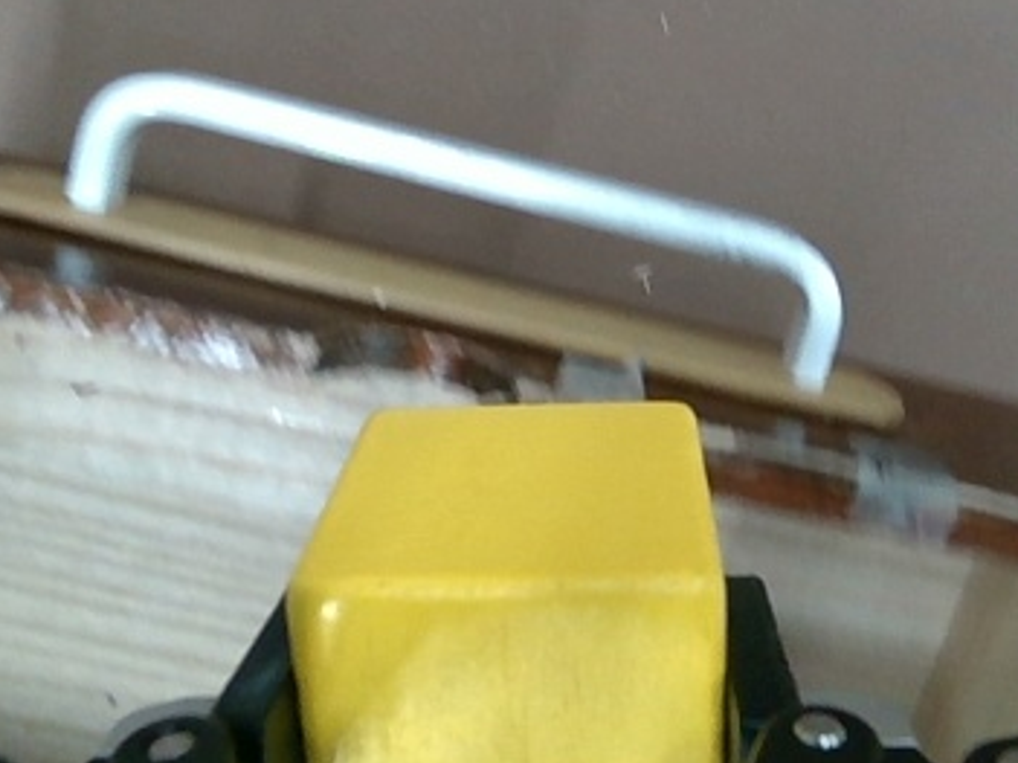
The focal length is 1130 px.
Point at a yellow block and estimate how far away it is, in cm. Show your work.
Position in the image: (506, 596)
Edges: (294, 658), (723, 658)
Size in pixels = 723 − 294 = 429 px
Actual size ≈ 4.9 cm
Depth = focal length × actual size ÷ size in pixels = 1130 × 4.9 ÷ 429 = 12.9 cm
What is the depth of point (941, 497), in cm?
22.1
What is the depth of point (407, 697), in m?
0.129
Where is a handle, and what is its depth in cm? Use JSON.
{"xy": [143, 100], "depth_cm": 22.8}
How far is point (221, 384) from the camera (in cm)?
27.2
